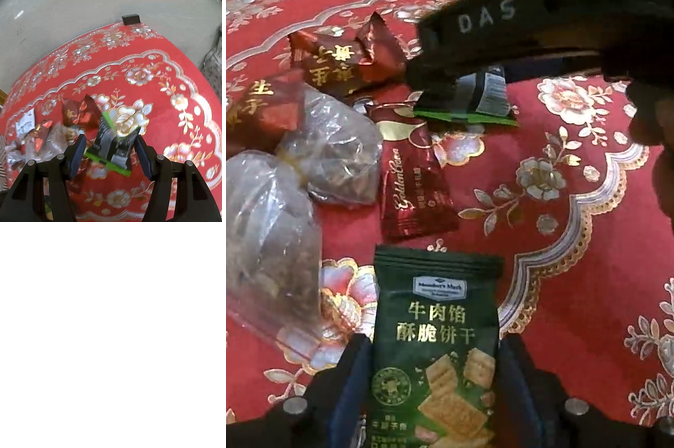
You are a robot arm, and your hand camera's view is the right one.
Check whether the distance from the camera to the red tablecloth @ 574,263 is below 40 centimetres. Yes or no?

yes

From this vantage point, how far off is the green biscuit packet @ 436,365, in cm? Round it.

11 centimetres

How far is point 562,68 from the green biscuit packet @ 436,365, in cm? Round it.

17 centimetres

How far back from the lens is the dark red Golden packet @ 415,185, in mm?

153 millimetres

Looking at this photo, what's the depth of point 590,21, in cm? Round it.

6 centimetres

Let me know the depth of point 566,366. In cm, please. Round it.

13 centimetres

